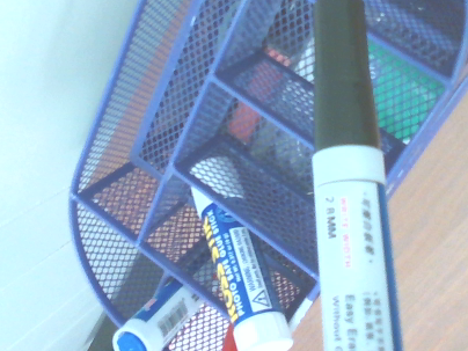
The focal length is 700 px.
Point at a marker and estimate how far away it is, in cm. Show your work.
Position in the image: (138, 342)
Endpoints: (140, 309), (170, 339)
Apparent size = sqrt((170 - 140)**2 + (339 - 309)**2) = 42 px
Physical size ~ 1.7 cm
Depth = focal length * physical size / apparent size = 700 * 1.7 / 42 = 28.3 cm
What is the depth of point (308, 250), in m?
0.269
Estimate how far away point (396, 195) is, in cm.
34.4
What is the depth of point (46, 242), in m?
0.554
